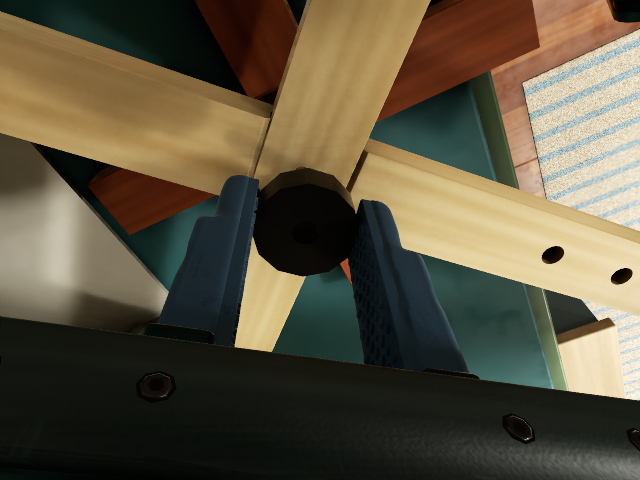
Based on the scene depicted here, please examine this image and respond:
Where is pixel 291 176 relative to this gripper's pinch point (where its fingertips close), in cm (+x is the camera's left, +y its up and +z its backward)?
(0.4, 1.1, 1.3)

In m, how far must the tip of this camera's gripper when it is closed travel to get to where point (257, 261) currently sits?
0.053

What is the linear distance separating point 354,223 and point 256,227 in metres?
0.031

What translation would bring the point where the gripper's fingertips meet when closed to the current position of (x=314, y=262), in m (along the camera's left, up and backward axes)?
(-0.003, -0.016, 0.004)

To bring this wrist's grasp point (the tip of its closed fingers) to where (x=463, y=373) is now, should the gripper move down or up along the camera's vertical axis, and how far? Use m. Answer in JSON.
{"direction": "down", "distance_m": 0.035}

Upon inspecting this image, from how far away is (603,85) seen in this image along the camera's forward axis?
3.826 ft

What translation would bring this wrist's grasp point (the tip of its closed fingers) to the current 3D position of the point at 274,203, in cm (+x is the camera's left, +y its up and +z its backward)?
(0.9, 0.2, 1.6)

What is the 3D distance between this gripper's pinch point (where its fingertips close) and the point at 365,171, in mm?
37

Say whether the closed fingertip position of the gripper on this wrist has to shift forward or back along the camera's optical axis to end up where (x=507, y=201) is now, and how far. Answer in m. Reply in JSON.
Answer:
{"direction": "forward", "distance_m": 0.035}

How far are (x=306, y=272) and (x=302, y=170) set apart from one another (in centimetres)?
3.4

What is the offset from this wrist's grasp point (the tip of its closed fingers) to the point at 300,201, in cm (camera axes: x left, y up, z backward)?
(0.1, 0.3, 1.6)

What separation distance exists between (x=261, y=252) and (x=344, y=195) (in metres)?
0.032

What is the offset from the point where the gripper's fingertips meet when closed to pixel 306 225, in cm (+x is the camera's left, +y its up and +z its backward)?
(0.0, -0.4, -0.2)

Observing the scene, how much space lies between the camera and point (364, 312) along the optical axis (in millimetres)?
122

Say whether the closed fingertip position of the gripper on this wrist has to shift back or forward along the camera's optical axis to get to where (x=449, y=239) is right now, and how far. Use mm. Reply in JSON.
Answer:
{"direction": "forward", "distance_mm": 44}

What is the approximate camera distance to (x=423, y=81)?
8.77 inches

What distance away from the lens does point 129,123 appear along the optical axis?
0.526 feet

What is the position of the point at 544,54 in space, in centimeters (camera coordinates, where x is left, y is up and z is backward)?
(-55.8, 46.1, -112.1)

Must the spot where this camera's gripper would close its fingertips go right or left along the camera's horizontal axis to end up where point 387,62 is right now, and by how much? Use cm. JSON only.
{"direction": "right", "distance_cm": 2.8}

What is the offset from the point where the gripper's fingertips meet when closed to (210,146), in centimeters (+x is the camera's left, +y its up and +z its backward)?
(3.5, 2.6, -1.4)
